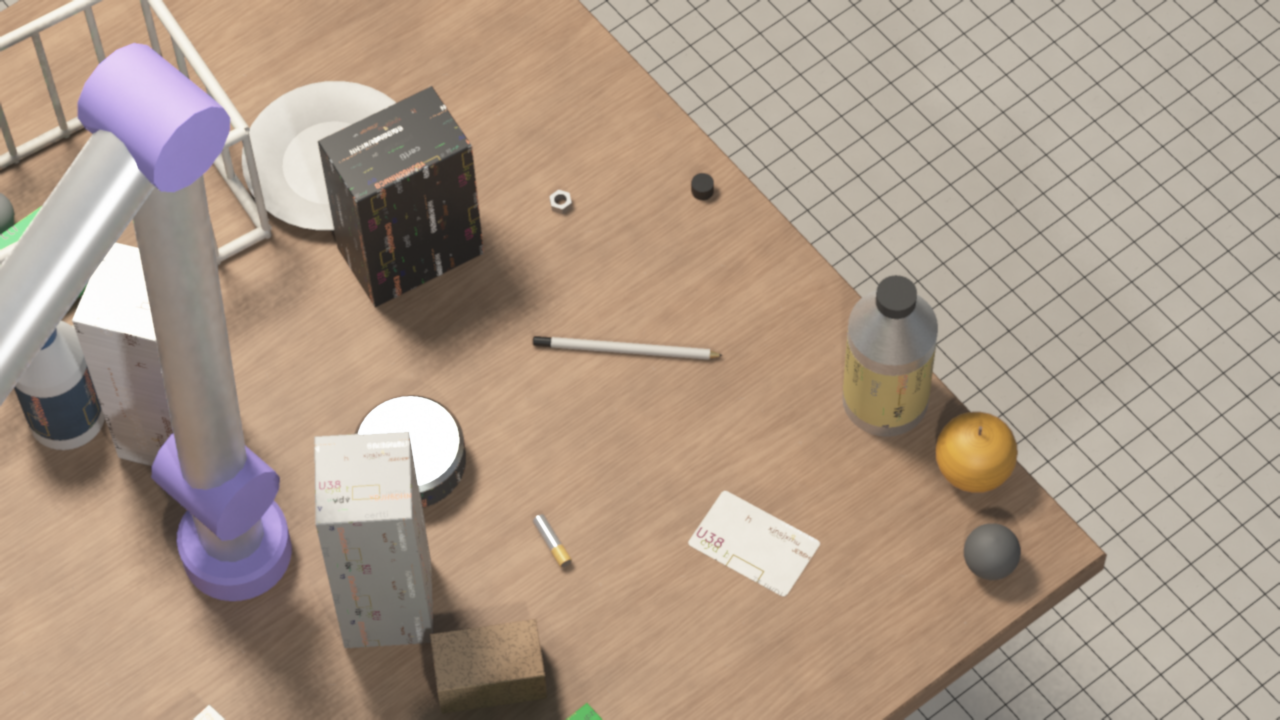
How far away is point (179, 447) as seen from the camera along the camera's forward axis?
2245 mm

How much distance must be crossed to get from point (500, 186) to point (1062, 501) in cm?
86.3

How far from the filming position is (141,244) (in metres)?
2.029

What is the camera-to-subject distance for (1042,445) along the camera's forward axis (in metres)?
3.226

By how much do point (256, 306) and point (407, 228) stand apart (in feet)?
0.510

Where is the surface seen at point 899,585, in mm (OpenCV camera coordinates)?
(195, 169, 2398)

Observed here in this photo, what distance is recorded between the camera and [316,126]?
2.605 metres

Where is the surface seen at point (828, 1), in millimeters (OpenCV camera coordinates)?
(207, -393, 3500)

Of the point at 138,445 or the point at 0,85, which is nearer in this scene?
the point at 138,445

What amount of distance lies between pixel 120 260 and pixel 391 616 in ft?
1.066

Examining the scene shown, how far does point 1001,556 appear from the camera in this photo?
2366mm

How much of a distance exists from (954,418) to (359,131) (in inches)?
19.69

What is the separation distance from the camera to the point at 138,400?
2.362m

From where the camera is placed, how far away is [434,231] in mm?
2480

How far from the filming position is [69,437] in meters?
2.451

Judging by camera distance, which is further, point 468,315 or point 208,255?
point 468,315

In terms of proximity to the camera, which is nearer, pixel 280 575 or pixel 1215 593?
pixel 280 575
